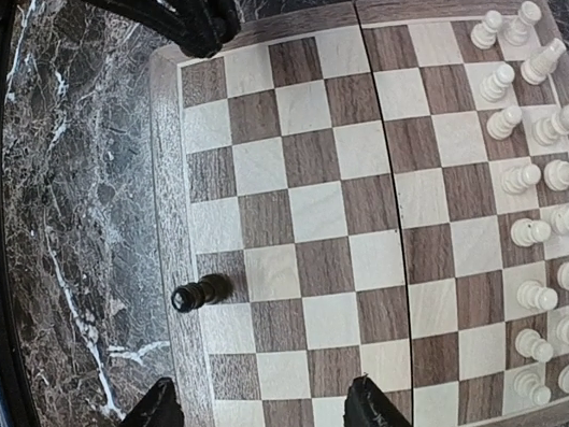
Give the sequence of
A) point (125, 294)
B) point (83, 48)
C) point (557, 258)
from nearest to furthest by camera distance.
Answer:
1. point (557, 258)
2. point (125, 294)
3. point (83, 48)

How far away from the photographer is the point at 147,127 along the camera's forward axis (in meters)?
0.252

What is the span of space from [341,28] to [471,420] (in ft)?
0.823

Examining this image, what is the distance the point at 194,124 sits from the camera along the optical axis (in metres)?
0.219

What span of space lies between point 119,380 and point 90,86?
23.8 cm

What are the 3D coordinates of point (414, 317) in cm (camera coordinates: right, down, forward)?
(7.2, 5.7, 19.0)

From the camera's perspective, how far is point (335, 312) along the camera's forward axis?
19.7 centimetres

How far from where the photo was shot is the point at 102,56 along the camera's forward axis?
0.870 ft

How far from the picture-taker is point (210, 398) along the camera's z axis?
0.206m

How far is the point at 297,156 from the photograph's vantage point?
207mm

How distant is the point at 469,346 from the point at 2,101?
44.5cm

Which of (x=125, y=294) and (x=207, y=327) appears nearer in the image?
(x=207, y=327)

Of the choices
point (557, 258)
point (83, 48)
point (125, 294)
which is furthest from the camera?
point (83, 48)

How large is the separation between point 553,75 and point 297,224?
0.192m

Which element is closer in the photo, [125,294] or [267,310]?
[267,310]

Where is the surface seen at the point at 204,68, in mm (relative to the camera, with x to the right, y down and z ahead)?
(-50, -93, 221)

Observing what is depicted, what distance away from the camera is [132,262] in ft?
0.810

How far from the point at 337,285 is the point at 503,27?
196 mm

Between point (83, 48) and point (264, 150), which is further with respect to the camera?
point (83, 48)

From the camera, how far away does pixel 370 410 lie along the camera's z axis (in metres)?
0.076

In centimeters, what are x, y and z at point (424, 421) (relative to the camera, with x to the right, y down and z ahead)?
(8.4, 12.1, 18.3)

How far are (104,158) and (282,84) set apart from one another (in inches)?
5.82

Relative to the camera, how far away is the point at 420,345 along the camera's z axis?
18.8 centimetres
